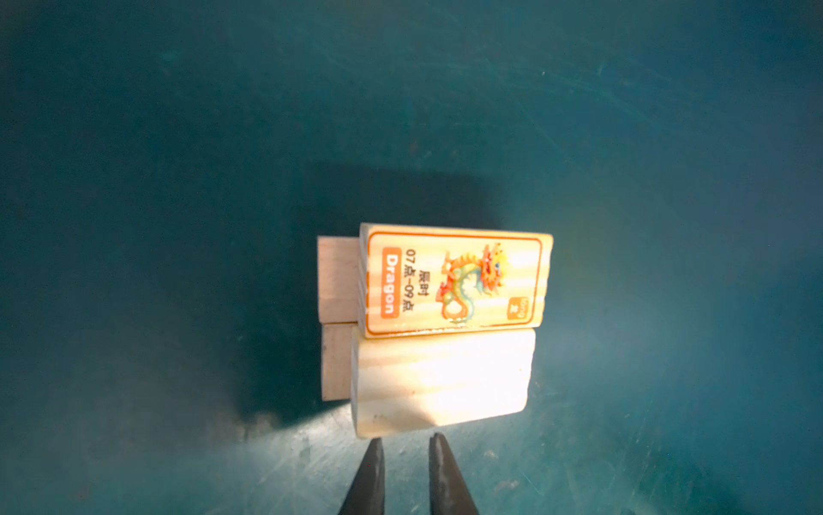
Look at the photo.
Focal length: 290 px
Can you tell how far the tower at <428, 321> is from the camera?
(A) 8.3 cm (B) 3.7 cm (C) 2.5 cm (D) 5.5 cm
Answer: A
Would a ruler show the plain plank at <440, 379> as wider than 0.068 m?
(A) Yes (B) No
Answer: B
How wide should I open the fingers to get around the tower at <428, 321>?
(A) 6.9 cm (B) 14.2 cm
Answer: A
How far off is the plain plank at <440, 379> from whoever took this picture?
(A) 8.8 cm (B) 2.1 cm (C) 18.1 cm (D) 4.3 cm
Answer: A
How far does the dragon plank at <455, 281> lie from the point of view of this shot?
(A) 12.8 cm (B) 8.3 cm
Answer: B
